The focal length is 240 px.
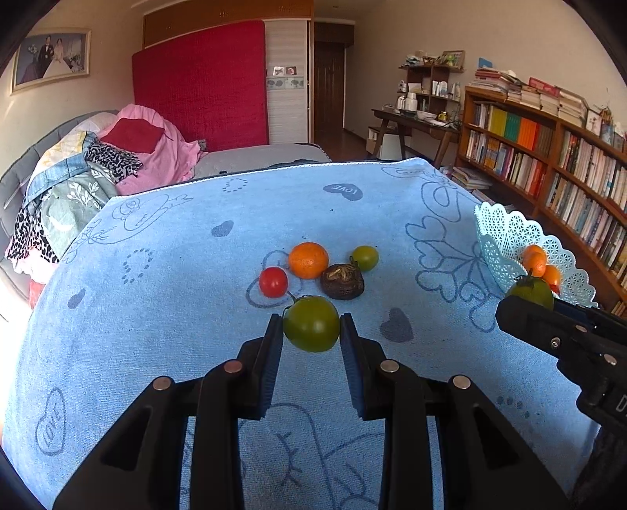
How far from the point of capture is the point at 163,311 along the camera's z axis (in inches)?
8.00

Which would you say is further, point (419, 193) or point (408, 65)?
point (408, 65)

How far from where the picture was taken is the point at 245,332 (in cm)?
19.5

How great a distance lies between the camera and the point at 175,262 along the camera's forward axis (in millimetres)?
259

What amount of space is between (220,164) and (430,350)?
6.087 ft

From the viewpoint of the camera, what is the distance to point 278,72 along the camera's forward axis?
2.46 metres

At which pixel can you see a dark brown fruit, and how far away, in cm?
(343,281), 21.6 cm

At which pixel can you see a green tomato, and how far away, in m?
(312, 324), 0.113 m

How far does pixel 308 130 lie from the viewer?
3064mm

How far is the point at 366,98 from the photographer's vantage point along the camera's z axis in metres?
3.43

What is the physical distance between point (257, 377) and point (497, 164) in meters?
1.79

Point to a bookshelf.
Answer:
(549, 165)

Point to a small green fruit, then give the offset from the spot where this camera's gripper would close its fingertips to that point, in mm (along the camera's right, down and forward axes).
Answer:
[365, 258], offset (56, -36, 112)

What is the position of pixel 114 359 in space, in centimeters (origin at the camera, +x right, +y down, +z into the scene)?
(-18.2, 9.2, 15.3)

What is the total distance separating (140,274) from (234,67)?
3.00 m

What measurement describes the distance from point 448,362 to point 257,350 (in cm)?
16.5

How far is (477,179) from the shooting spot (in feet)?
4.46

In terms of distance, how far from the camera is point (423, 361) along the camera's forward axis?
0.562 ft

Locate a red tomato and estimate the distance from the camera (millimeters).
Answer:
(273, 281), 215 millimeters

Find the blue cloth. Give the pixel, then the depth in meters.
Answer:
[176,283], 0.233 meters

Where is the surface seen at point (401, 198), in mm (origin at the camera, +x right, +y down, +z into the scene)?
(153, -103, 380)

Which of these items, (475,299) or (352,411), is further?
(475,299)

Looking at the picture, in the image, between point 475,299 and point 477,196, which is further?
point 477,196
